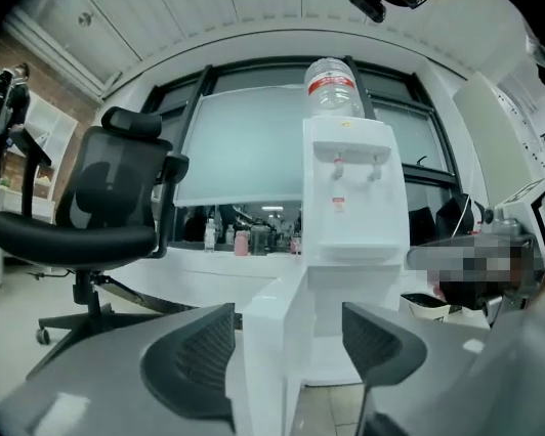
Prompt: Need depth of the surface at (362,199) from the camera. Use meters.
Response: 0.389 meters.

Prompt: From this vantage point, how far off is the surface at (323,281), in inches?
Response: 13.9 inches.

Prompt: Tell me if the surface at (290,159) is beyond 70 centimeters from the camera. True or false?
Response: True.

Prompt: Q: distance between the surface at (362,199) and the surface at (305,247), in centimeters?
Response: 21.1 centimeters.

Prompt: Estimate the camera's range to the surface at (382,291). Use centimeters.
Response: 32.5 centimeters.

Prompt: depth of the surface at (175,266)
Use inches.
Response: 30.5 inches.

